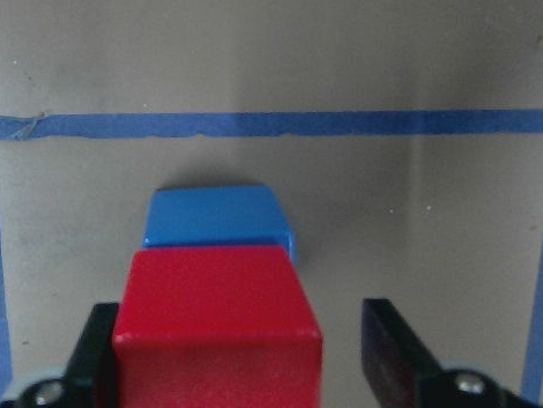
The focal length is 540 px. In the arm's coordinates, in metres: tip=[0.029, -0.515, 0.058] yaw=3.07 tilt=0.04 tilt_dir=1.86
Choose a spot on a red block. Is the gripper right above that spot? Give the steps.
Red block: at (216, 332)
Where the gripper would land: (239, 324)
Error right in the image ≈ -0.008 m
Error up in the image ≈ 0.013 m
Image right, in the arm's axes = (cos(yaw), sin(yaw)) = (cos(3.07), sin(3.07)) = (-0.997, 0.072)
Image up, in the arm's axes = (-sin(yaw), cos(yaw)) = (-0.072, -0.997)
Move = error right · image right + error up · image up = -0.008 · (-0.997, 0.072) + 0.013 · (-0.072, -0.997) = (0.007, -0.014) m
Goal = tip + move = (0.029, -0.515) + (0.007, -0.014) = (0.036, -0.529) m
Distance to move = √(0.007² + (-0.014)²) = 0.016 m
Lined up (within 0.02 m)? 0.016 < 0.02, so yes
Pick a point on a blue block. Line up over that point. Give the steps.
Blue block: at (224, 216)
Where the gripper would land: (239, 324)
Error right in the image ≈ -0.002 m
Error up in the image ≈ 0.024 m
Image right, in the arm's axes = (cos(yaw), sin(yaw)) = (cos(3.07), sin(3.07)) = (-0.997, 0.072)
Image up, in the arm's axes = (-sin(yaw), cos(yaw)) = (-0.072, -0.997)
Move = error right · image right + error up · image up = -0.002 · (-0.997, 0.072) + 0.024 · (-0.072, -0.997) = (0.000, -0.024) m
Goal = tip + move = (0.029, -0.515) + (0.000, -0.024) = (0.029, -0.539) m
Distance to move = √(0.000² + (-0.024)²) = 0.024 m
Already lined up (within 0.02 m)? 0.024 ≥ 0.02, so no
